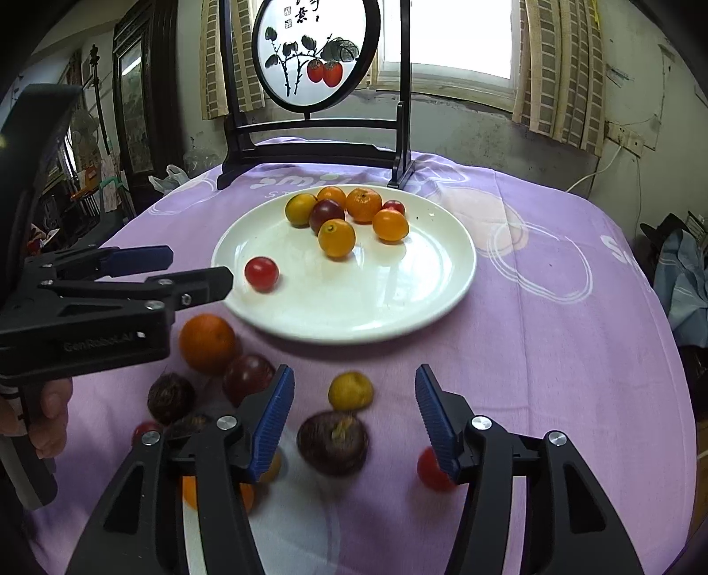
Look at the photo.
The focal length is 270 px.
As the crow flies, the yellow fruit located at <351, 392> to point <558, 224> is 382 millimeters.
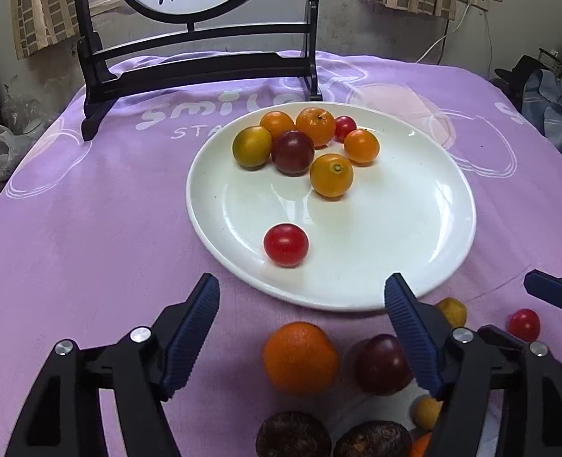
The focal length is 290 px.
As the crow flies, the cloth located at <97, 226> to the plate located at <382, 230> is 262 millimeters.
